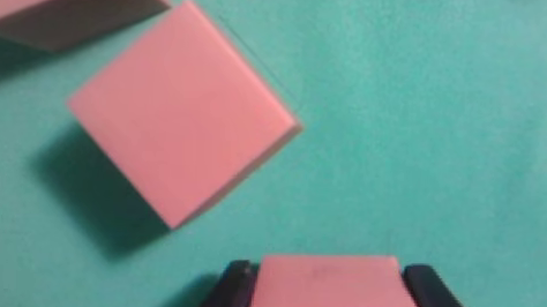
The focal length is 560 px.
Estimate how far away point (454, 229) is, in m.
0.132
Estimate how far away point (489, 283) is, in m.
0.132
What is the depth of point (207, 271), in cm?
13.2
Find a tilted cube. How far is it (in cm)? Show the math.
Position in the image: (181, 112)
Opposite edges: (119, 170), (245, 62)
Apparent span = √((245 - 119)² + (170 - 62)²) = 166 px
True span ≈ 3.0 cm
Depth = focal length · true span / apparent span = 560 · 3.0 / 166 = 10.1 cm
